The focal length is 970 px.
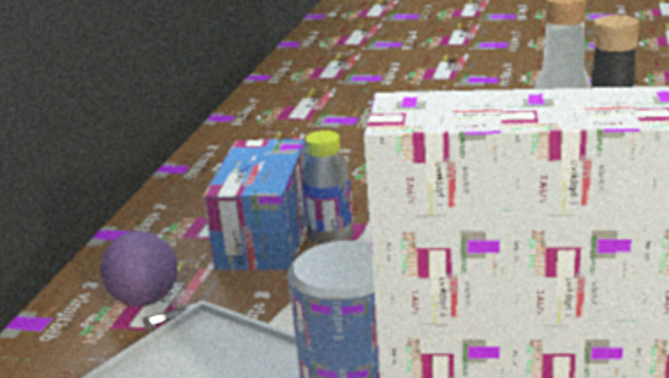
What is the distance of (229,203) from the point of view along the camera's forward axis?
83.9 cm

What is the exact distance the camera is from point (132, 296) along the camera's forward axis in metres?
0.79

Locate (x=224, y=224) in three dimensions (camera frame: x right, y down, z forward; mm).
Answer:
(-96, 31, 848)

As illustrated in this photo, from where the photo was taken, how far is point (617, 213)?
0.42 metres

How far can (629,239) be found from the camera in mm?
422

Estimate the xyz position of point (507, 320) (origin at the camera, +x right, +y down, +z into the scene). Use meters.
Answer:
(0.081, 0.062, 0.448)

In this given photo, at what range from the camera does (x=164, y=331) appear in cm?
76.8

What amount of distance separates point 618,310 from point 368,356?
0.727 ft

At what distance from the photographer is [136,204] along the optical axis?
1.01 m

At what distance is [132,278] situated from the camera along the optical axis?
78.6cm

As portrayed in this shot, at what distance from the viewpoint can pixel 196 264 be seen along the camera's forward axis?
34.77 inches
